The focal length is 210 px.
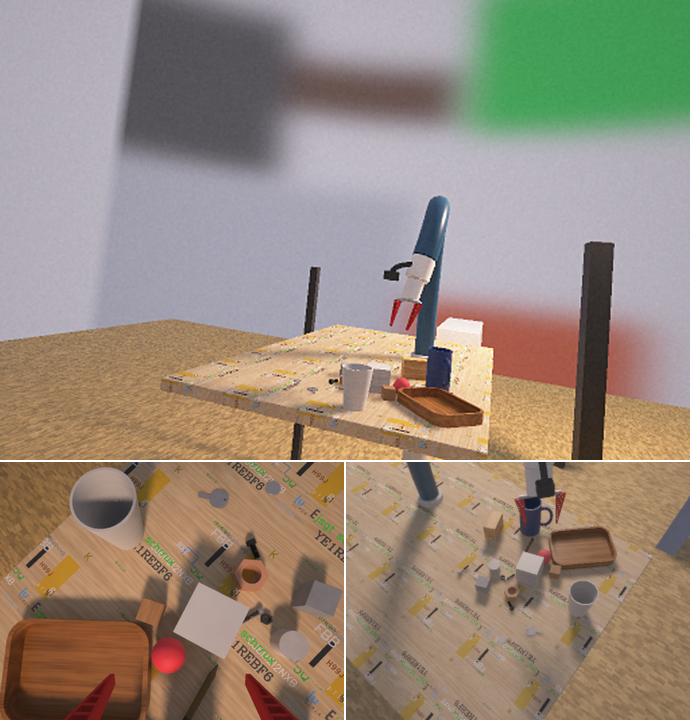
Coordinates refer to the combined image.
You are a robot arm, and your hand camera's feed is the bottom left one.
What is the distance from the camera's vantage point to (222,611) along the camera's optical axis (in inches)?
8.77

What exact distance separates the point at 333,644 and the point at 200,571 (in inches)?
7.73

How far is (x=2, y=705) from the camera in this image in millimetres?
261

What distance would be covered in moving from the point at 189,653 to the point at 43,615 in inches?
8.50

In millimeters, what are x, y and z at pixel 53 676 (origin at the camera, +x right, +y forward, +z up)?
(-163, 284, -118)

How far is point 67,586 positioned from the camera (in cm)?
30.2

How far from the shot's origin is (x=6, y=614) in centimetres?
30.3

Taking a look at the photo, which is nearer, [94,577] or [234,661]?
[234,661]

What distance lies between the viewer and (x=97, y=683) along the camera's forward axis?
0.279 metres

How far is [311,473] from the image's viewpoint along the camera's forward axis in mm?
297

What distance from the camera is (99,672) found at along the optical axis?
281mm

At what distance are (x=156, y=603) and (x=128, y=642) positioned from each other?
7.1 centimetres

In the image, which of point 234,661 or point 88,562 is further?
point 88,562

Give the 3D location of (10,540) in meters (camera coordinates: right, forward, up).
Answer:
(-0.979, 1.253, 0.304)

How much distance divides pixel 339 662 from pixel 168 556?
262 millimetres

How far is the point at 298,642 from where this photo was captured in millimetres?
244
